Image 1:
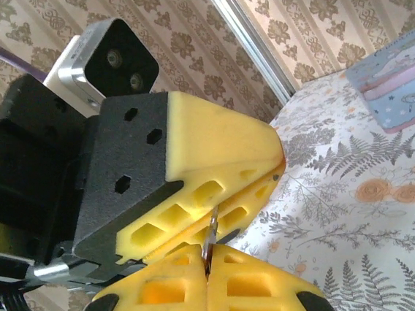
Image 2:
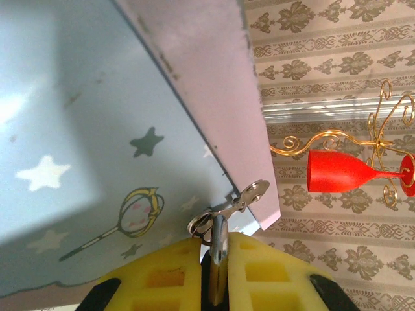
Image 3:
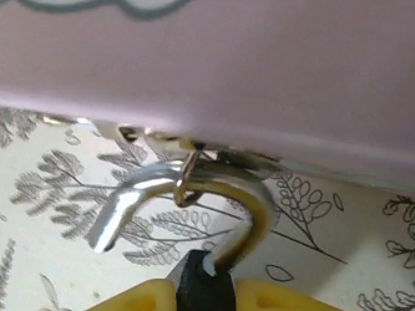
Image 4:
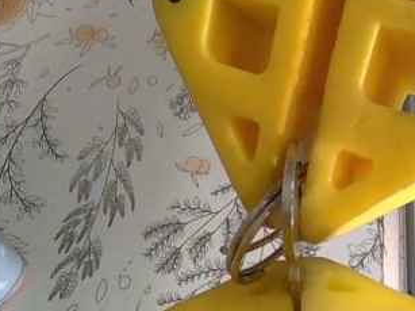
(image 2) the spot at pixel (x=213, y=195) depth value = 7.7 centimeters
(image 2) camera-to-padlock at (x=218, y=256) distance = 6.8 centimeters
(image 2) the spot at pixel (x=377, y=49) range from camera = 54.8 centimeters
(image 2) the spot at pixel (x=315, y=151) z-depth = 47.6 centimeters
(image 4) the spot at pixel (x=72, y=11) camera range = 34.9 centimeters
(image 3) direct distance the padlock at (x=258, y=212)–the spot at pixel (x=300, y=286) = 2.5 centimeters
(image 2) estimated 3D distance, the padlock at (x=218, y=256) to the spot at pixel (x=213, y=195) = 1.8 centimeters
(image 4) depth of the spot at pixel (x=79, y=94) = 32.1 centimeters
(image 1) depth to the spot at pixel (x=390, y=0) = 53.9 centimeters
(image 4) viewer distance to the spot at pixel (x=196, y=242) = 27.8 centimeters
